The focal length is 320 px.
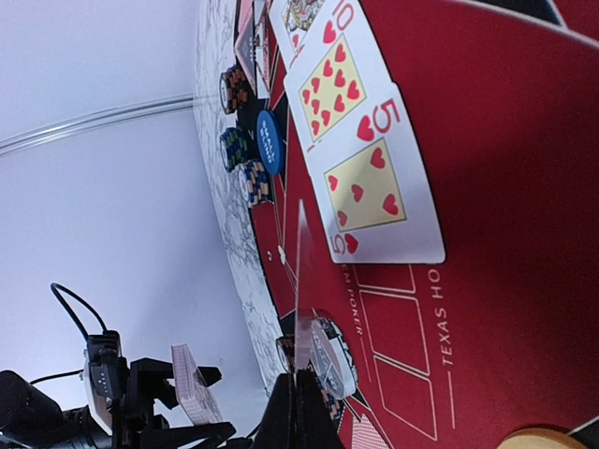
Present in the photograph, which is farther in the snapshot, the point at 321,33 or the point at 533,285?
the point at 321,33

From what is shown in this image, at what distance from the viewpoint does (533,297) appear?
0.067 m

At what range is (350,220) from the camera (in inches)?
5.95

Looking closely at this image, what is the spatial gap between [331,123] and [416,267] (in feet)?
0.249

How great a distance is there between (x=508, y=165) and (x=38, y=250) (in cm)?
84.3

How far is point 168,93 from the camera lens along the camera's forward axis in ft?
2.296

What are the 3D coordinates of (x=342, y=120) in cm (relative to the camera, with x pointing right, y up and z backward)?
(2.2, 4.5, -13.7)

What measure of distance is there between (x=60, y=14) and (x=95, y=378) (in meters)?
0.509

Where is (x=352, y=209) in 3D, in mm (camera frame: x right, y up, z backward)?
(28, 6, -148)

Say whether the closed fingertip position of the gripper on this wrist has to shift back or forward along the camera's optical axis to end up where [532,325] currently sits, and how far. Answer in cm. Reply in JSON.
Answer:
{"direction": "back", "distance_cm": 2.6}

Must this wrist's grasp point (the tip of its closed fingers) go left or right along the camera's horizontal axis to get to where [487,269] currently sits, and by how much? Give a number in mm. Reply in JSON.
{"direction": "right", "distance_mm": 55}

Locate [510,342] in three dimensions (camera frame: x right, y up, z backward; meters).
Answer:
(0.064, -0.035, -0.075)

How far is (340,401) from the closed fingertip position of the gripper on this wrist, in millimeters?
159

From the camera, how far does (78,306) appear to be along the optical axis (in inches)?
24.04

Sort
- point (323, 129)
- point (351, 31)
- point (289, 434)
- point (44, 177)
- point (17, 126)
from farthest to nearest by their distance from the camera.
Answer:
1. point (44, 177)
2. point (17, 126)
3. point (323, 129)
4. point (351, 31)
5. point (289, 434)

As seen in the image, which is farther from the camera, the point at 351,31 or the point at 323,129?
the point at 323,129

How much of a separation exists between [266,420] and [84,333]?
220mm

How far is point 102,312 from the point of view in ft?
2.063

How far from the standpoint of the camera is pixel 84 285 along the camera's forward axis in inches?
24.57

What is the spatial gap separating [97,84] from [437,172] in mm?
707

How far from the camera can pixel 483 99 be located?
0.228 ft

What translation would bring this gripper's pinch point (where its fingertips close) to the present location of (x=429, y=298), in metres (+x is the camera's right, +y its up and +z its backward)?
(0.049, 0.024, -0.015)

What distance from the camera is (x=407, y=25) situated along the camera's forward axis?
85 mm

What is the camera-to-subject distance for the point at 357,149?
0.434 feet

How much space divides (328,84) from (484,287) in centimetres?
10.8

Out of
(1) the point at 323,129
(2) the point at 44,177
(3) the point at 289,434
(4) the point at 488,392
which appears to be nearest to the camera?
(3) the point at 289,434

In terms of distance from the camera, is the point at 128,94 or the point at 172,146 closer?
the point at 128,94
